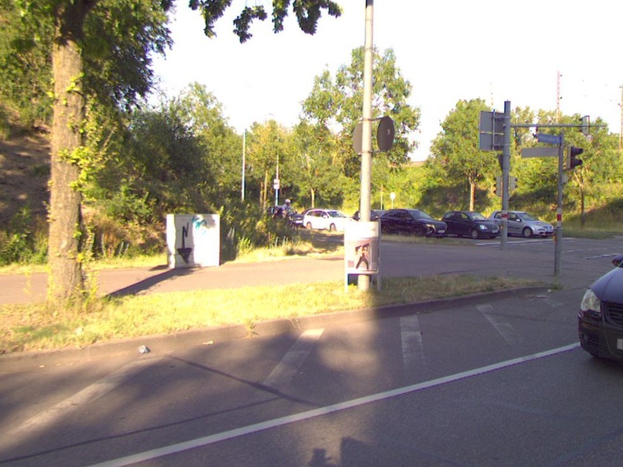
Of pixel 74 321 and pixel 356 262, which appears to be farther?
pixel 356 262

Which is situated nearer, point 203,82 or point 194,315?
point 194,315

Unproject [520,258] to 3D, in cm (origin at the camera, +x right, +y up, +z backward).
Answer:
(646, -75, -1953)

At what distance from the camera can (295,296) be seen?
10.2 m

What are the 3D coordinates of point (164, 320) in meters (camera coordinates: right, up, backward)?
(-1.76, -0.99, -7.75)

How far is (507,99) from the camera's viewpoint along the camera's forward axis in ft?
87.6

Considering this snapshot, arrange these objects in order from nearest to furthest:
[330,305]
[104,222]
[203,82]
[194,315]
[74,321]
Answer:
[74,321]
[194,315]
[330,305]
[104,222]
[203,82]

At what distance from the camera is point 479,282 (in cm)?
1212

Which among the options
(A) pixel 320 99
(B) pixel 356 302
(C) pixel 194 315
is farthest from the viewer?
(A) pixel 320 99

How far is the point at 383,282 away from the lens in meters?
11.8

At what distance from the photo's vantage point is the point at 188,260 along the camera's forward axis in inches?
545

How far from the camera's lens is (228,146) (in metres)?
51.0

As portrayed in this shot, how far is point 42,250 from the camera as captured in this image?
14.4 metres

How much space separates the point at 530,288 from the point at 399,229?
21596 millimetres

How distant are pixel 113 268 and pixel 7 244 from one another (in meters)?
2.71

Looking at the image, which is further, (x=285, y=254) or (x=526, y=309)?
(x=285, y=254)

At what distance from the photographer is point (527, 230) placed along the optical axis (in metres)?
35.8

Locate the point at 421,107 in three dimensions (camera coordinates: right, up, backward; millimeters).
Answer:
(5735, 6301, -32984)

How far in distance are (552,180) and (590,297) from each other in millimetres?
56058

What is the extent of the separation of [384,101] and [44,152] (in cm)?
2134

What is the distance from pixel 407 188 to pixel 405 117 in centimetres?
4386

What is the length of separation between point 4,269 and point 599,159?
41666 millimetres

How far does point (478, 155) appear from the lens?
5113 centimetres
